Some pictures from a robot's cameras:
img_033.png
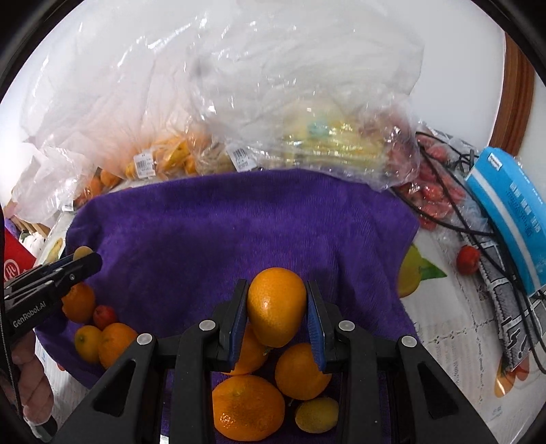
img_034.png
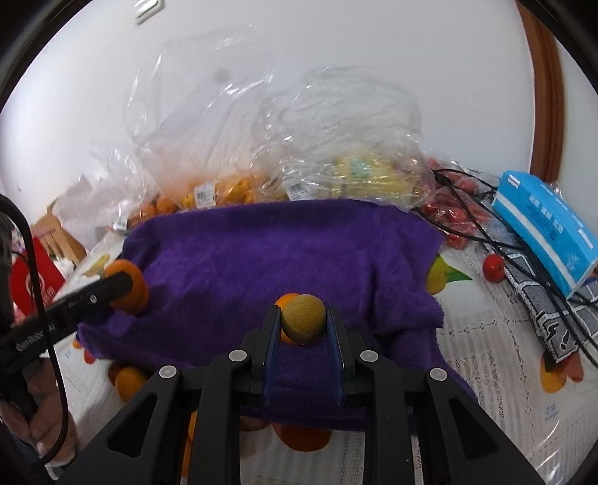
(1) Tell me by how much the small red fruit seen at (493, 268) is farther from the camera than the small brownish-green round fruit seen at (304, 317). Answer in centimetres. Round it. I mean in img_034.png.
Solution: Roughly 6 cm
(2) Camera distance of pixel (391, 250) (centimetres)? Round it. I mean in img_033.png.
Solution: Roughly 15 cm
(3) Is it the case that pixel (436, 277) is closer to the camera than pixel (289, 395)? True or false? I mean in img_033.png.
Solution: False
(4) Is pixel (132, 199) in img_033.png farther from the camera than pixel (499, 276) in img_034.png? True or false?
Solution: True
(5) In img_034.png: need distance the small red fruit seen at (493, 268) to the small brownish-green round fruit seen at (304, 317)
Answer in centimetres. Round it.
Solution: Roughly 19 cm
